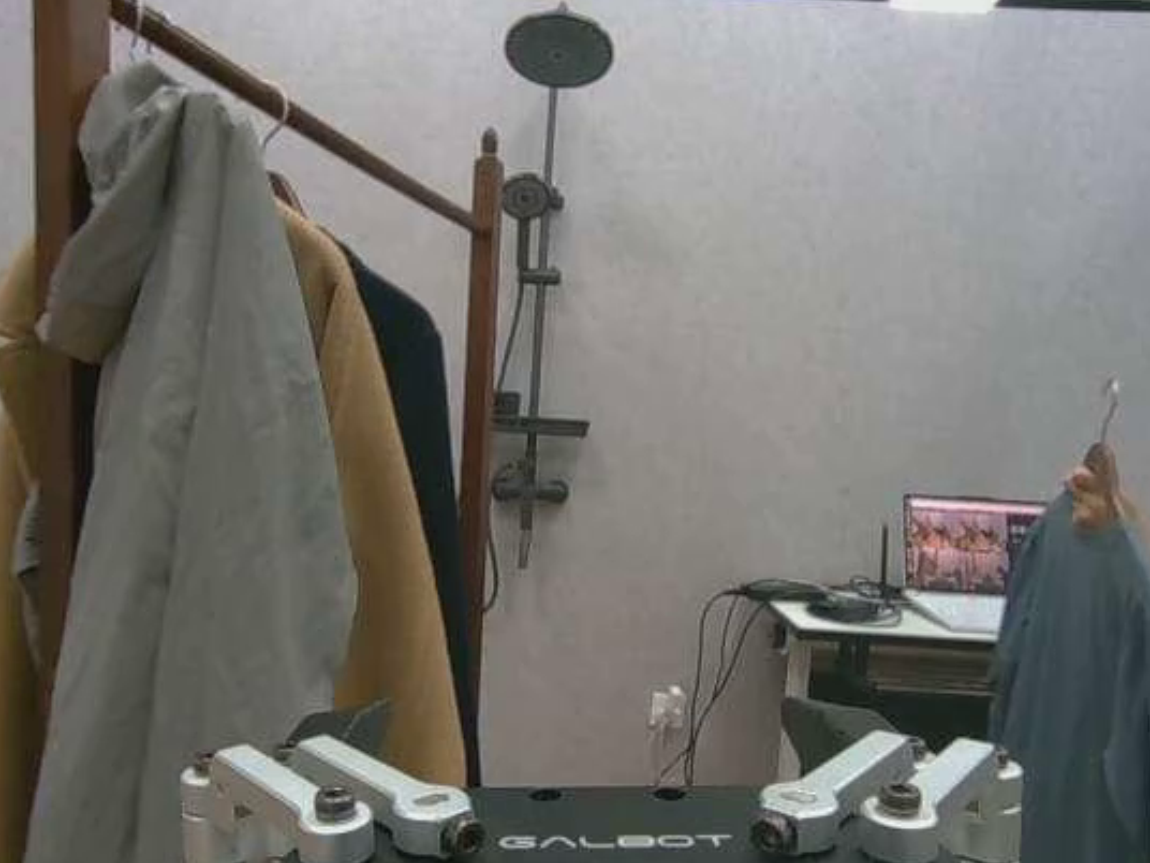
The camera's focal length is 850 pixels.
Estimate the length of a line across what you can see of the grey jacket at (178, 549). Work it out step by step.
True size ≈ 18.1 cm
Opposite edges: (80, 543), (350, 561)
Apparent size = √((350 − 80)² + (561 − 543)²) = 271 px
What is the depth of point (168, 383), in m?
0.512
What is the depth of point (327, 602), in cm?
52.5
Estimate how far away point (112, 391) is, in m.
0.569
